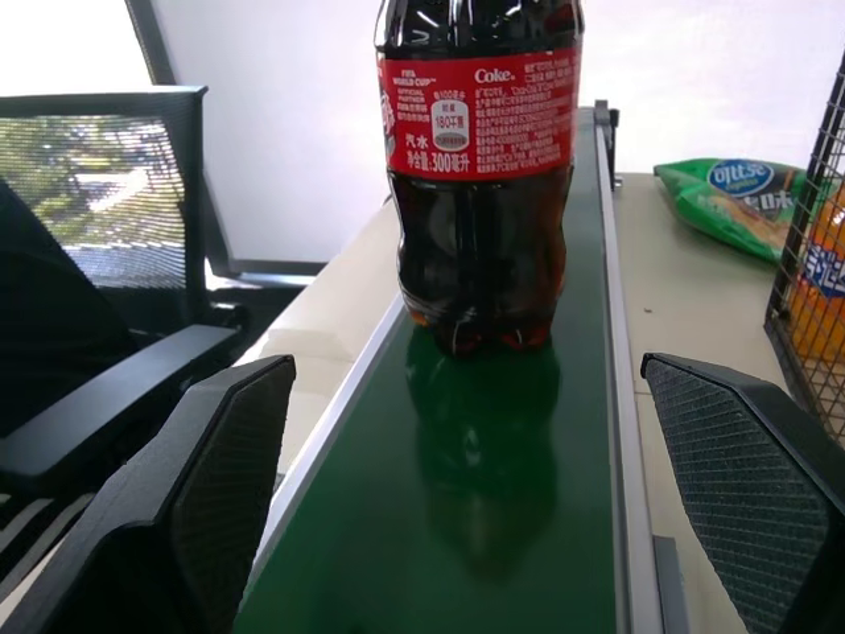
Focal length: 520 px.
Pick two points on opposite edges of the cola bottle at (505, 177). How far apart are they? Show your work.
Physical size ~ 6.0 cm
Edges: (388, 177), (571, 177)
Size in pixels = 571 - 388 = 183 px
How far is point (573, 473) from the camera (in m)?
0.142
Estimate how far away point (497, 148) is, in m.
0.154
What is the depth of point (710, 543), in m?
0.080
